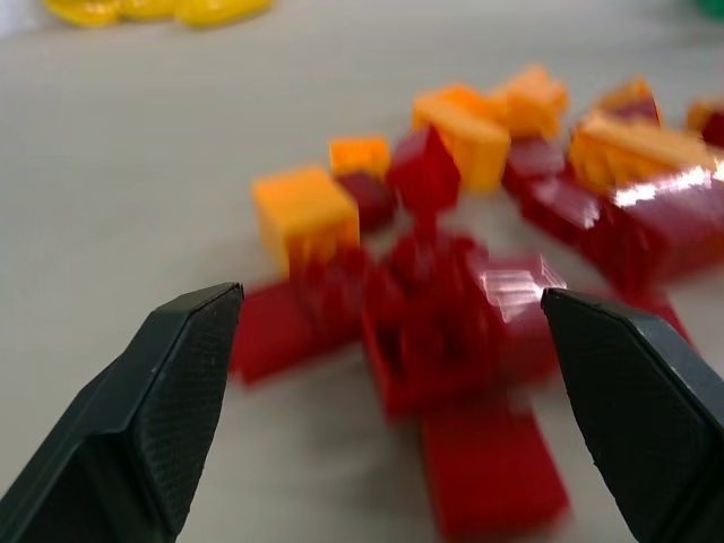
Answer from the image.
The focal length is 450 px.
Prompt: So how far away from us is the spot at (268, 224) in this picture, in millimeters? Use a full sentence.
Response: The spot at (268, 224) has a depth from the camera of 185 millimeters.

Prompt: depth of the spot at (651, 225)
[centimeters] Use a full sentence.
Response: The spot at (651, 225) lies at roughly 16 centimeters from the camera.

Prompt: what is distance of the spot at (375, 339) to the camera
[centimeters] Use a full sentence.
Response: Looking through the camera, the spot at (375, 339) is about 14 centimeters away.

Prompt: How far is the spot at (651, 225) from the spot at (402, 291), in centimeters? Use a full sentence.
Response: The real-world distance between the spot at (651, 225) and the spot at (402, 291) is approximately 9 centimeters.

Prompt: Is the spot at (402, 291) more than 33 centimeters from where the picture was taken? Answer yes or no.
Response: no

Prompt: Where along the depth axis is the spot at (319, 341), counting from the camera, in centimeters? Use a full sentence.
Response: The z-distance from the camera to the spot at (319, 341) is 15 centimeters.

